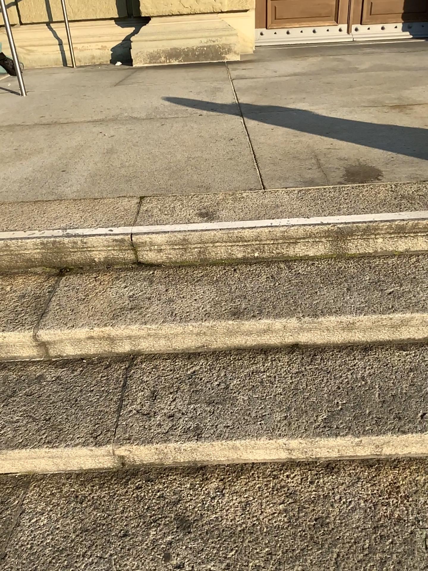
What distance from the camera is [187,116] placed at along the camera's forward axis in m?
3.06

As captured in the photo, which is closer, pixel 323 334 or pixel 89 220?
pixel 323 334

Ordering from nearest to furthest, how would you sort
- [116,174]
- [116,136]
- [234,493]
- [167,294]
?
[234,493] → [167,294] → [116,174] → [116,136]

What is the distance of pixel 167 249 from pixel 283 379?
58 cm

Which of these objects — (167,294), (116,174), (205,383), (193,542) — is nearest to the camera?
(193,542)

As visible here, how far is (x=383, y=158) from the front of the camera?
2104 millimetres

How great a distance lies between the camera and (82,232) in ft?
5.09

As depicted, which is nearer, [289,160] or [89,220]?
[89,220]

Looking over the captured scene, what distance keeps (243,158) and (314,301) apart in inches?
40.5

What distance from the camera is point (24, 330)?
1.39 m

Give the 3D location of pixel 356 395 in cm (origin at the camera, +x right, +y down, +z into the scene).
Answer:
(39, 31, 127)

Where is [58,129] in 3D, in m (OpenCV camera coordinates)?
(-0.95, -0.92, 2.90)

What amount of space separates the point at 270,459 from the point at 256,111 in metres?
2.41

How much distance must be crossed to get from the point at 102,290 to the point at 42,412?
43 centimetres

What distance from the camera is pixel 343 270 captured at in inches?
61.6

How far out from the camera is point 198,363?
4.63ft

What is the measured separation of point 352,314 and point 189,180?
0.96 m

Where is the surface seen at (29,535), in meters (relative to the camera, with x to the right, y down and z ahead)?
(-0.44, 0.61, 1.13)

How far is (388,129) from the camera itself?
257 cm

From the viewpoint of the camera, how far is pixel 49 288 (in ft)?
5.11

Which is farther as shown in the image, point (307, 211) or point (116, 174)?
point (116, 174)

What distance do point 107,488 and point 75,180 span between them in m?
1.31

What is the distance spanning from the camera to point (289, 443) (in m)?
1.17
